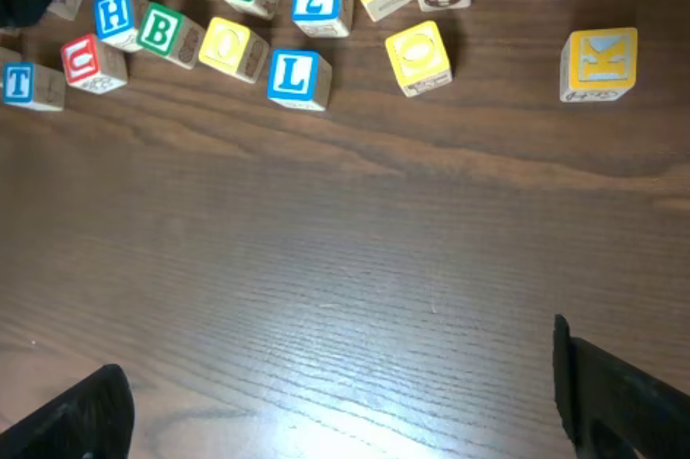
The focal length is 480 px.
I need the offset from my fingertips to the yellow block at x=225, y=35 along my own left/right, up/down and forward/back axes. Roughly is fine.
66mm to the left, 51mm up, 246mm forward
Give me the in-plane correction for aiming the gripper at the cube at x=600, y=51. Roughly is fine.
136mm to the right, 49mm up
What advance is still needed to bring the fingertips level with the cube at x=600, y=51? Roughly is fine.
178mm
